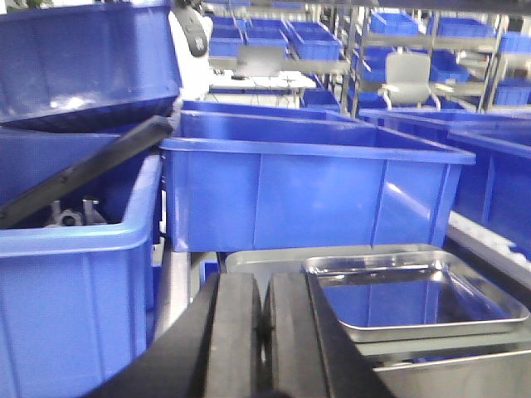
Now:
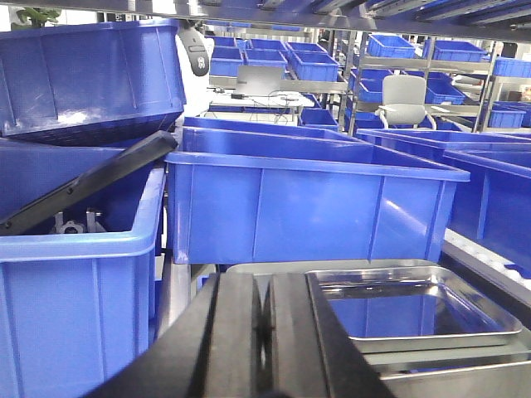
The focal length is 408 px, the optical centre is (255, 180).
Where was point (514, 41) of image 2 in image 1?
[521, 15]
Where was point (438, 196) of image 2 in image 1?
[442, 179]
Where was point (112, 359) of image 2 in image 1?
[108, 354]
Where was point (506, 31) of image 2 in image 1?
[513, 7]
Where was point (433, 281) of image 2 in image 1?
[437, 266]
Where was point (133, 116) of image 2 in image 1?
[129, 101]
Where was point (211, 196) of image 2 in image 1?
[209, 183]
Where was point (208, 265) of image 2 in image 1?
[209, 252]
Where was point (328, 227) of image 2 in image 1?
[330, 213]
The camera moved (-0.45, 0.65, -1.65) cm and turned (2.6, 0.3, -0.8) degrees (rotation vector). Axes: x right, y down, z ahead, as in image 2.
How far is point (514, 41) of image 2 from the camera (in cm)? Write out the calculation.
In image 1: (521, 15)
Lens distortion: small
Without the rotation = (521, 15) rotated by (-2.6, -0.3, 0.8) degrees = (516, 40)
Disparity in x = 516 - 514 = 2 px, too small to triangulate
Depth ≈ 115.2 cm
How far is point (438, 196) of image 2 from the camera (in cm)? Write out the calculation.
In image 1: (442, 179)
Lens distortion: small
Without the rotation = (442, 179) rotated by (-2.6, -0.3, 0.8) degrees = (439, 200)
Disparity in y = 200 - 196 = 4 px, too small to triangulate
Depth ≈ 67.3 cm
